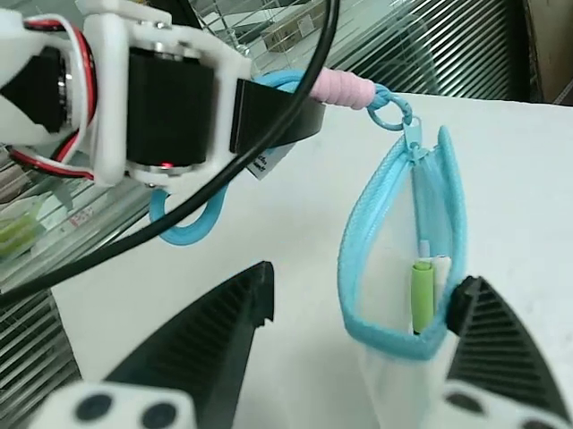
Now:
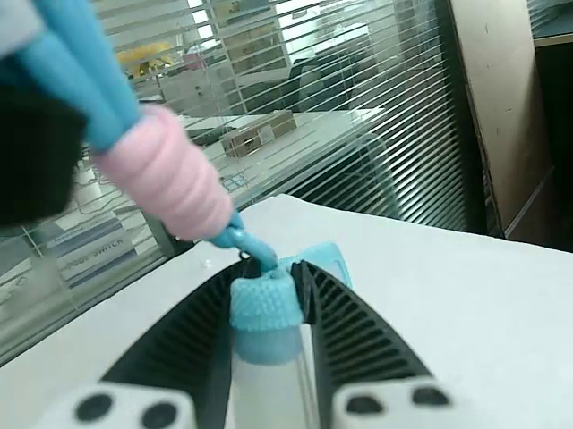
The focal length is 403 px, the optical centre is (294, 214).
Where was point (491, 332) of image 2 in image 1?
[517, 236]
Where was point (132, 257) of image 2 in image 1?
hidden
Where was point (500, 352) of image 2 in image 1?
[522, 248]
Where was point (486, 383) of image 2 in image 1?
[511, 266]
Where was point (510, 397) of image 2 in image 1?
[527, 272]
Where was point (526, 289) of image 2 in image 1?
[547, 210]
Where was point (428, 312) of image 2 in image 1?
[473, 227]
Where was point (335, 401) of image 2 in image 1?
on the gripper
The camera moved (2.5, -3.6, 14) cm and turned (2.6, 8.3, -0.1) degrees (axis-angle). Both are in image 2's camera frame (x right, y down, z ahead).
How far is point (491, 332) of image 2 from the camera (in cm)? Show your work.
In image 1: (517, 236)
Lens distortion: small
With the camera's turn undone = (517, 236) rotated by (-2.6, -8.3, 0.1) degrees = (446, 253)
Parallax in y = 253 - 332 = -79 px
Pixels from centre = 253 - 214 = 39 px
Depth = (focal length * move down - pixels from centre * move ahead) / parallax = (403 * (-3.6) - 39 * 14) / (-79) = (-1450.8 - 546) / (-79) = -1996.8 / (-79) = 25.3 cm
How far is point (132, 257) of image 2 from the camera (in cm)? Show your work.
In image 1: hidden, so can't triangulate
Depth by eye ≈ 60.9 cm
